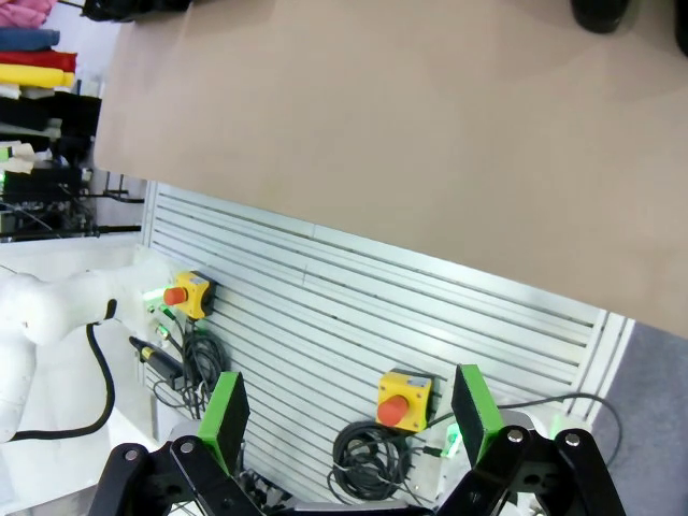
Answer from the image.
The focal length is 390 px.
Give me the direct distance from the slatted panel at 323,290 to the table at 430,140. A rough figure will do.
About 34 centimeters.
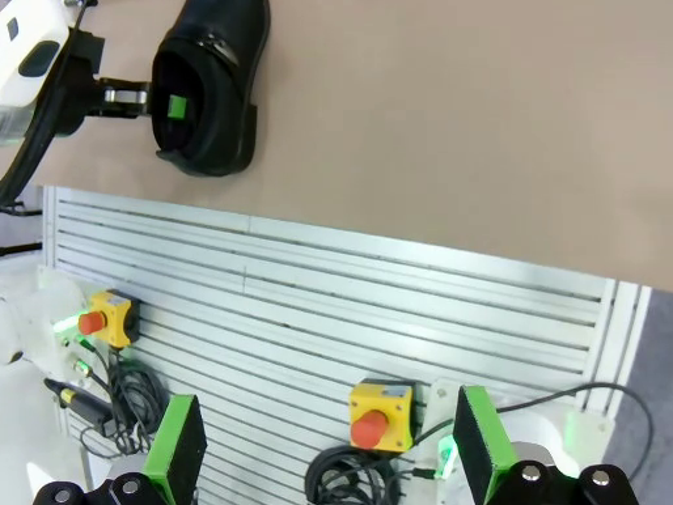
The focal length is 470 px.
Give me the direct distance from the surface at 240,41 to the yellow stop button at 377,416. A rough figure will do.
About 44 centimeters.
